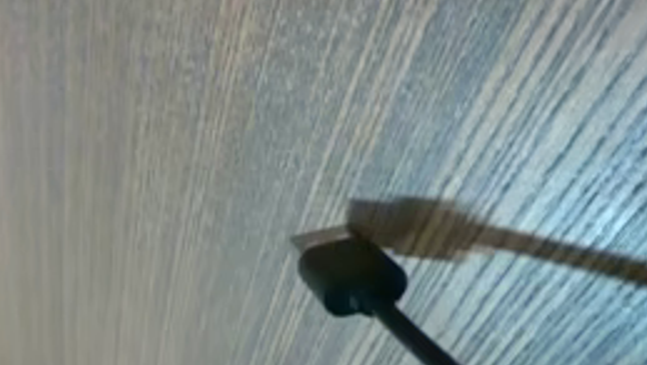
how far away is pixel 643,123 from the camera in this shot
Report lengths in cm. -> 9.8 cm
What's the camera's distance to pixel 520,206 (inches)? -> 4.7 in
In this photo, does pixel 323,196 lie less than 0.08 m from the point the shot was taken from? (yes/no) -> no
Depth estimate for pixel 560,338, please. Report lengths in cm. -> 12.1 cm
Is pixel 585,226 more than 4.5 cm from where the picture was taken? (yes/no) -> yes
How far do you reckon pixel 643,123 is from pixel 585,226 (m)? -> 0.019 m
